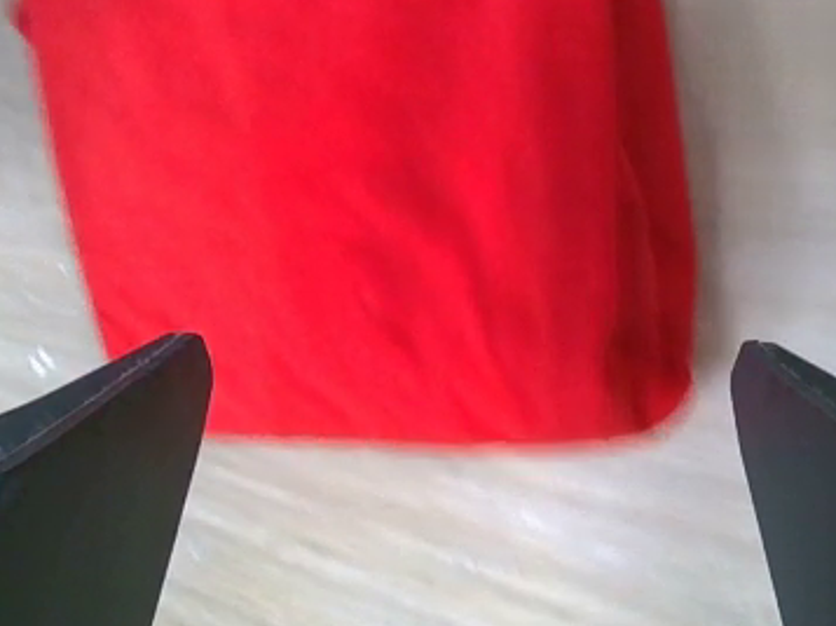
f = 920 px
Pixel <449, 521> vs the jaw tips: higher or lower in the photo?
Lower
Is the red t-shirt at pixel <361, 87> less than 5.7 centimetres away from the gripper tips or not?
Nope
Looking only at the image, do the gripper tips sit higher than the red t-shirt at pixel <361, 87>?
Nope
